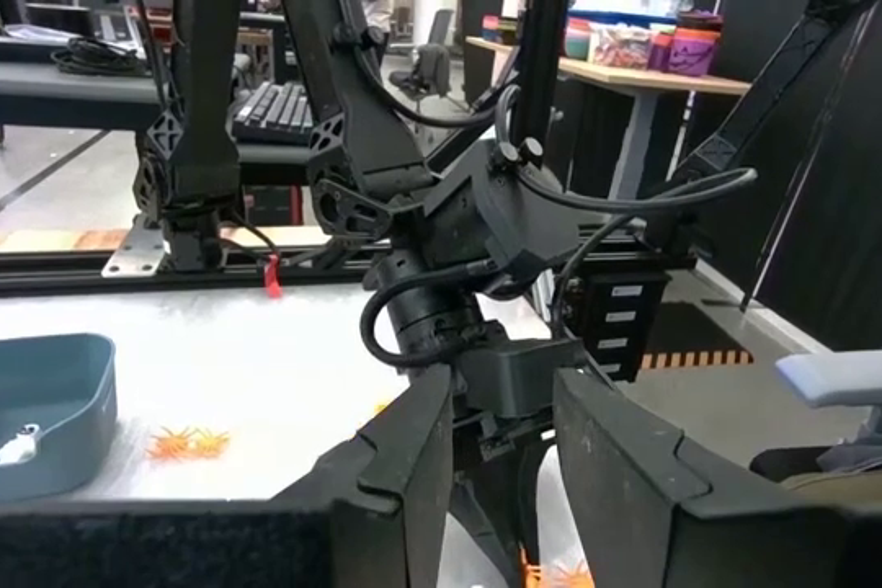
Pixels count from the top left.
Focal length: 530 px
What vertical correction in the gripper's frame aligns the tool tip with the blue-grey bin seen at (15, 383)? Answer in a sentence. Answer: The up/down move of the end effector in its own frame that lines it up with the blue-grey bin seen at (15, 383) is 125 millimetres down.
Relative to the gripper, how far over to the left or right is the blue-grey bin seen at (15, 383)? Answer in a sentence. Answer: That's 320 millimetres to the left.
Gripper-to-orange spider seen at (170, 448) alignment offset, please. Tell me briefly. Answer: 208 millimetres to the left and 165 millimetres down, roughly.
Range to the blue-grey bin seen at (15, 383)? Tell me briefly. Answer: Close to 366 millimetres.
